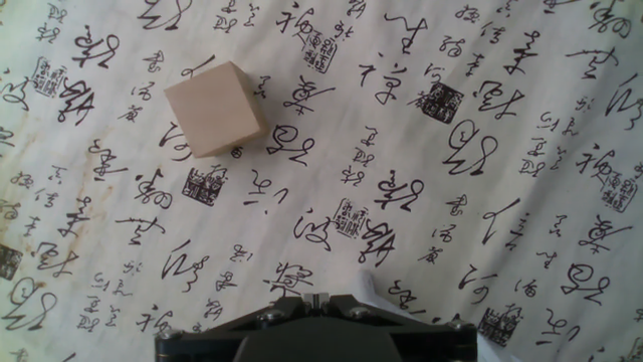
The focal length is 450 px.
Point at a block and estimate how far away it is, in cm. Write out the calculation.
Pixel: (213, 102)
Opposite edges: (200, 73), (232, 148)
Span in pixels = √((232 − 200)² + (148 − 73)²) = 82 px
True span ≈ 6.4 cm
Distance = focal length × true span / span in pixels = 450 × 6.4 / 82 = 35.1 cm
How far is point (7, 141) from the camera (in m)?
0.422
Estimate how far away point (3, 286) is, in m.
0.431
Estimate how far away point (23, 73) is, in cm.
41.7
